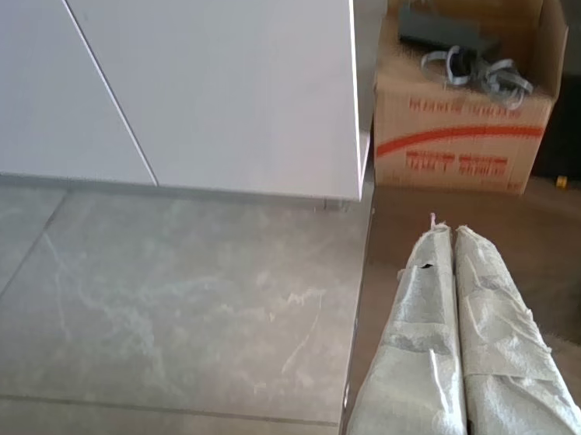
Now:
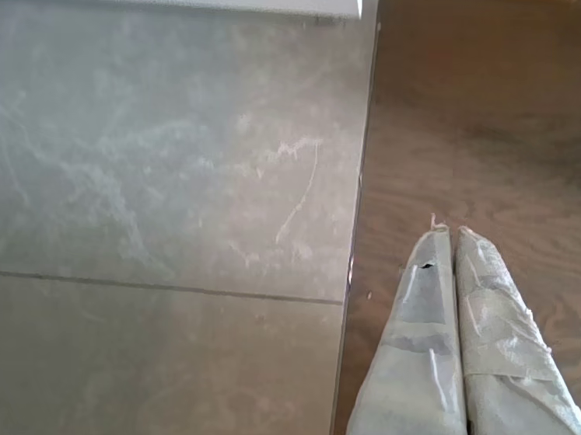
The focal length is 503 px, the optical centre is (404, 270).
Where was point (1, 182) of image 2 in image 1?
[49, 322]
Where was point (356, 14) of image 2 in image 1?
[357, 198]
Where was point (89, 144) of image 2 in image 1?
[131, 293]
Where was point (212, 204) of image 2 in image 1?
[229, 341]
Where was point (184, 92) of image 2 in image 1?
[215, 255]
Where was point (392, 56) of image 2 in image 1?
[382, 231]
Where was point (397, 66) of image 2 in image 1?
[386, 238]
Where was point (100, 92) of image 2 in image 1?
[147, 255]
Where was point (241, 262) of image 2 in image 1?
[250, 389]
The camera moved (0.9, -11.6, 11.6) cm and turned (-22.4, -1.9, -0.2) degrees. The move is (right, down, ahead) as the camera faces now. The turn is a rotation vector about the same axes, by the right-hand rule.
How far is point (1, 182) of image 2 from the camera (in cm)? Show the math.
Same point in image 1: (49, 322)
Lens distortion: too large to triangulate
Depth ≈ 70.8 cm
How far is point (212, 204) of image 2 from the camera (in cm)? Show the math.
Same point in image 1: (229, 341)
Lens distortion: small
Corrected for the turn = (229, 341) rotated by (22.4, 1.9, 0.2) degrees = (244, 141)
Parallax in y = 141 - 204 = -63 px
Pixels from centre = 141 - 270 = -129 px
Depth = (focal length * move down - pixels from centre * move ahead) / parallax = (503 * (-11.6) - (-129) * 11.6) / (-63) = (-5834.8 - (-1496.4)) / (-63) = -4338.4 / (-63) = 68.9 cm
